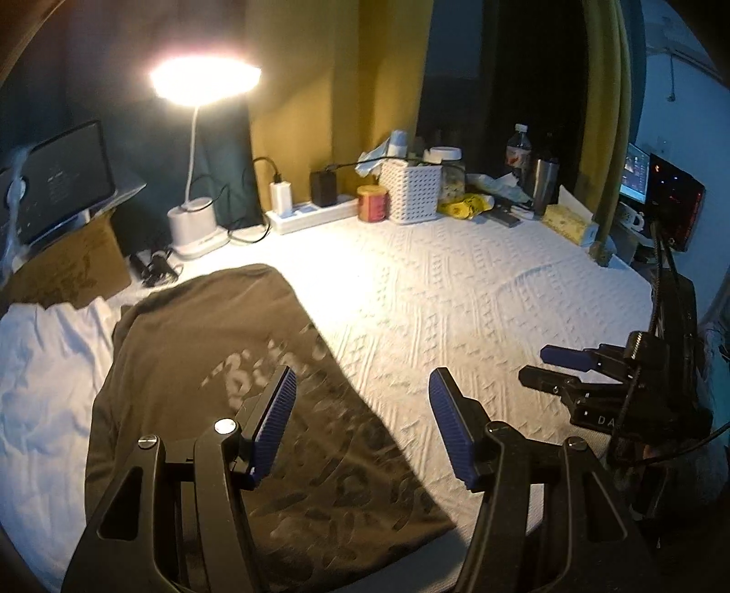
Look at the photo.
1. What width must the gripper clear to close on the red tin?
57 millimeters
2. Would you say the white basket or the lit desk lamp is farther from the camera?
The white basket
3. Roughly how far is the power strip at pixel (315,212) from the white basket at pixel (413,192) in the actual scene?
182 millimeters
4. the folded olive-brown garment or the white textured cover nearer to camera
The folded olive-brown garment
